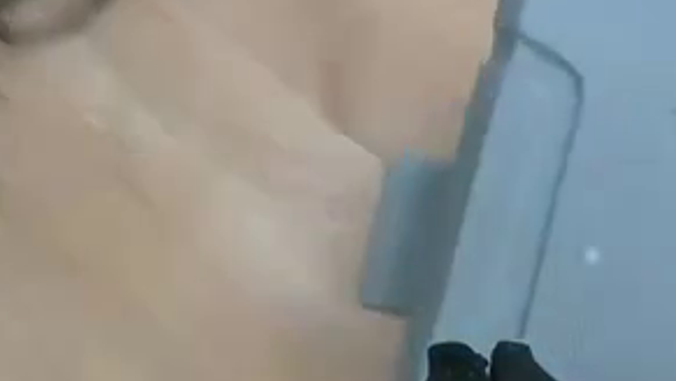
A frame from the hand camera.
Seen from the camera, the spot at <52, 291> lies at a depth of 12.4 in.
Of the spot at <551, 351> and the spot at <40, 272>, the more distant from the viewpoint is the spot at <40, 272>.
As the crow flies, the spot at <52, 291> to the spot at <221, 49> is 4.7 in.
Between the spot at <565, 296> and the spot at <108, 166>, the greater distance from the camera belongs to the spot at <108, 166>.
